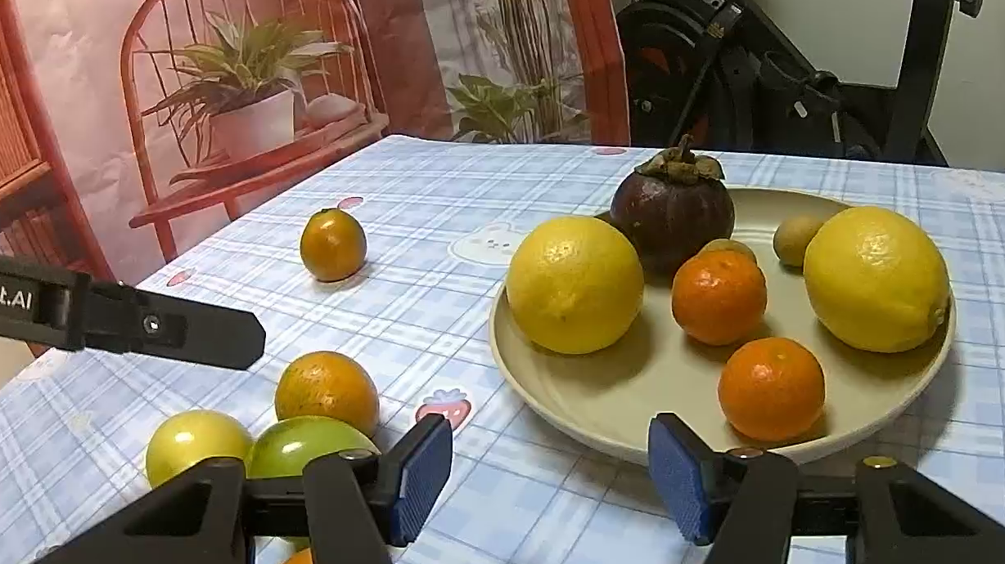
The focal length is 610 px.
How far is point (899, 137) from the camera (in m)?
0.852
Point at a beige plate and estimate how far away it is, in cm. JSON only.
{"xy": [602, 398], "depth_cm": 23.5}
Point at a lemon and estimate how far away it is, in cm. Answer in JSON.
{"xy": [575, 279], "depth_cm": 23.1}
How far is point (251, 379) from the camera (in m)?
0.293
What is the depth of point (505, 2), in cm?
101.2
